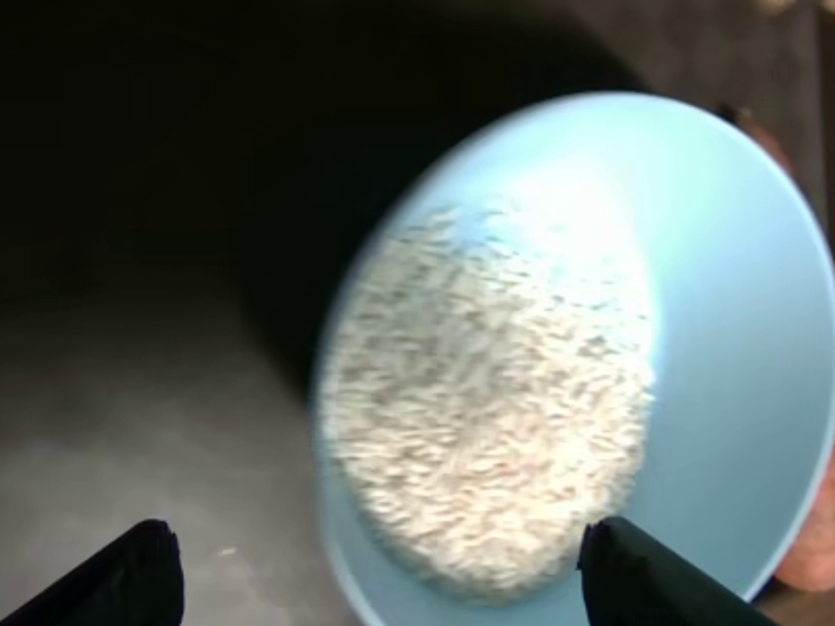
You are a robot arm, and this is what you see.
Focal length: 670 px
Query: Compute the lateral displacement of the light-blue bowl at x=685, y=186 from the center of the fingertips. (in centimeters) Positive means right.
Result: 6.7
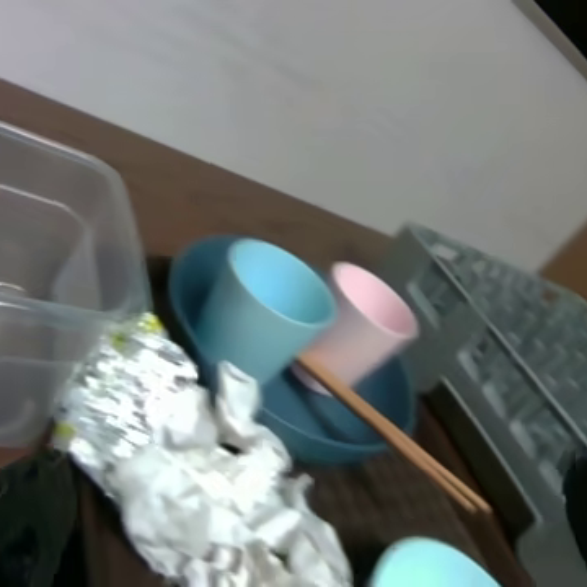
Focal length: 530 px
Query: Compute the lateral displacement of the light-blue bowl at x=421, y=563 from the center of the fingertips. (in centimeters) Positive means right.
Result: 5.6
